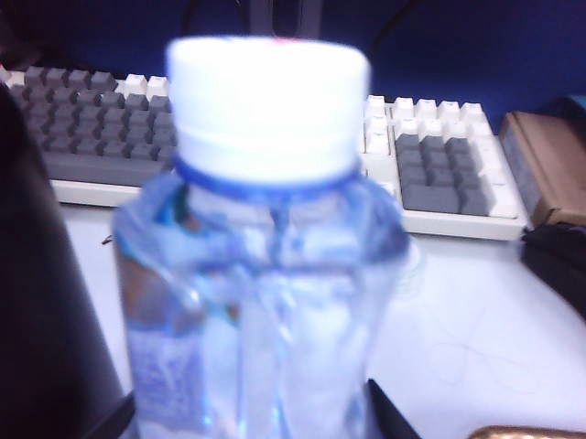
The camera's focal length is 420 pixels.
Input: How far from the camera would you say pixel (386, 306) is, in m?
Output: 0.251 m.
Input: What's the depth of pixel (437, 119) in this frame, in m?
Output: 0.355 m.
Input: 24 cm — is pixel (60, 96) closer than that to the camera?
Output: Nope.
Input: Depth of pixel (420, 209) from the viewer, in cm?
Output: 28.7 cm.
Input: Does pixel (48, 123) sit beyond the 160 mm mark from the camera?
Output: Yep.
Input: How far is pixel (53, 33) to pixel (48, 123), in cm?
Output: 21.6 cm.
